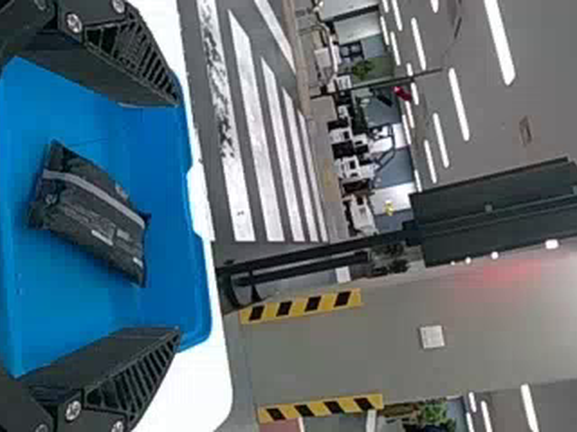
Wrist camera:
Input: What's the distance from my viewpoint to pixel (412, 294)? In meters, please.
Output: Pixel (412, 294) is at a depth of 2.311 meters.
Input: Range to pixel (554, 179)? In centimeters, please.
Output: The distance between the lens and pixel (554, 179) is 155.4 centimeters.
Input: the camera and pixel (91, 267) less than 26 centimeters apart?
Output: no
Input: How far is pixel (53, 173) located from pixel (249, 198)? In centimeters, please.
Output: Going straight from pixel (53, 173) to pixel (249, 198) covers 290.3 centimeters.
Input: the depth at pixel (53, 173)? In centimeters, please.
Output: Pixel (53, 173) sits 34.9 centimeters from the camera.
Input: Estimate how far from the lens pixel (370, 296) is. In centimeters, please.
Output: The camera is separated from pixel (370, 296) by 237.8 centimeters.
